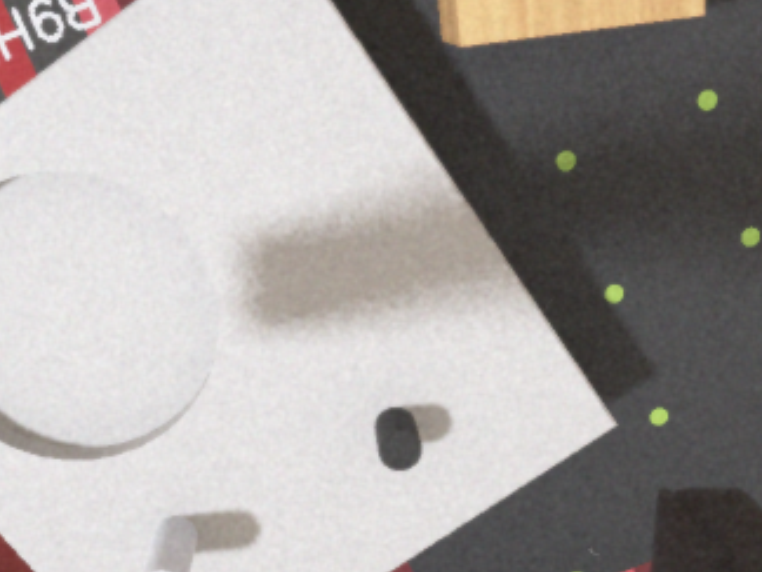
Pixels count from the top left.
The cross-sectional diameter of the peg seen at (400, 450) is 0.007 m.
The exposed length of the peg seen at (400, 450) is 0.010 m.
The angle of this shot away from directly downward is 15°.
